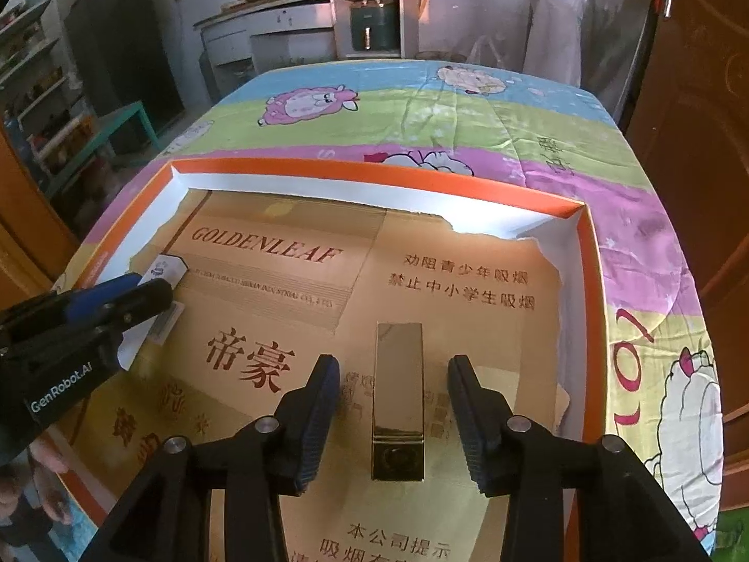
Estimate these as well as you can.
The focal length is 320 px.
1. How far should the jaws open to grab the slim gold box at <398, 392>?
1.8 cm
2. Which is more close to camera, the white box at <168, 267> or the slim gold box at <398, 392>?
The slim gold box
3. how far apart the white box at <168, 267> and the slim gold box at <398, 392>
15.3 cm
